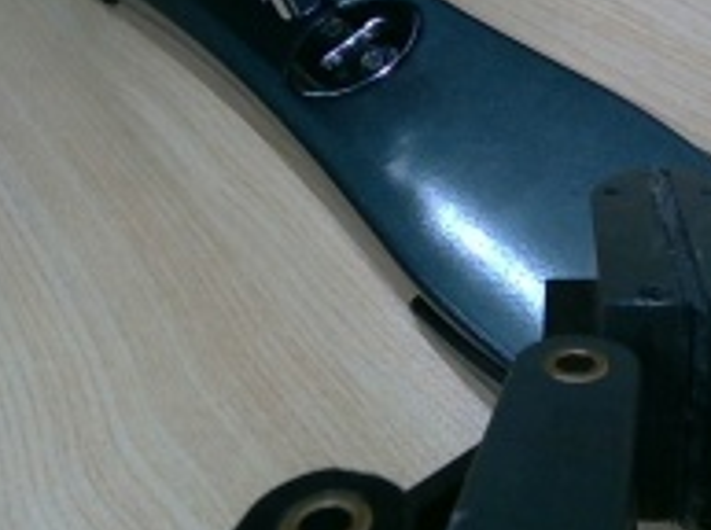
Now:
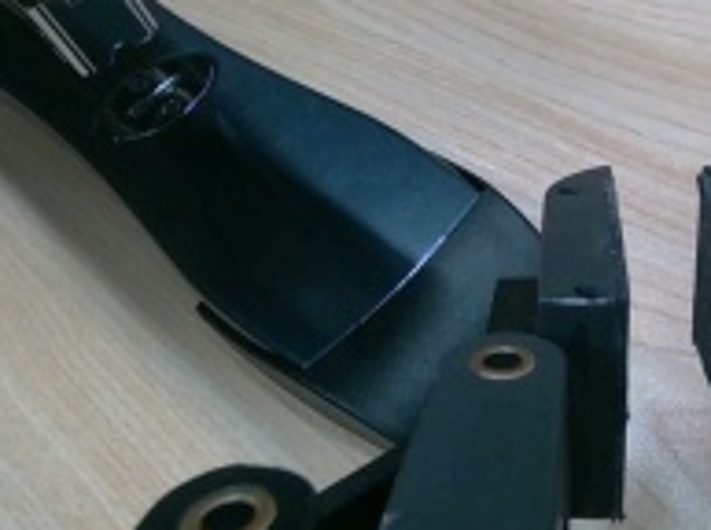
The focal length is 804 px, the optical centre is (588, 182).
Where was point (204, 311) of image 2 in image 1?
[420, 307]
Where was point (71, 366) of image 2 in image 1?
[259, 355]
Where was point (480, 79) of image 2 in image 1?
out of view
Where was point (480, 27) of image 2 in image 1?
out of view
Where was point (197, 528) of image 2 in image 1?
on the gripper
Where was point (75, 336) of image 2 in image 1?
[261, 319]
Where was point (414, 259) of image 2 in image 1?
hidden
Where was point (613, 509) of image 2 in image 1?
on the gripper
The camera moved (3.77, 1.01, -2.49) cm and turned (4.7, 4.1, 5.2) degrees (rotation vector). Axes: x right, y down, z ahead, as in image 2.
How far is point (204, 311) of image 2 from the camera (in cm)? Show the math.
Same point in image 1: (420, 307)
Lens distortion: small
Without the rotation = (420, 307) rotated by (-4.7, -4.1, -5.2) degrees = (371, 396)
Shift in x = 371 − 204 = 167 px
Pixels from centre = 371 − 588 = -217 px
Depth = (focal length × move right − pixels from centre × move ahead) ÷ shift = (804 × 3.77 − (-217) × (-2.49)) ÷ 167 = (3031.08 − 540.33) ÷ 167 = 2490.75 ÷ 167 = 14.9 cm
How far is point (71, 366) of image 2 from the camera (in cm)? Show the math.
Same point in image 1: (259, 355)
Lens distortion: small
Without the rotation = (259, 355) rotated by (-4.7, -4.1, -5.2) degrees = (202, 466)
Shift in x = 202 − 71 = 131 px
Pixels from centre = 202 − 588 = -386 px
Depth = (focal length × move right − pixels from centre × move ahead) ÷ shift = (804 × 3.77 − (-386) × (-2.49)) ÷ 131 = (3031.08 − 961.14) ÷ 131 = 2069.94 ÷ 131 = 15.8 cm
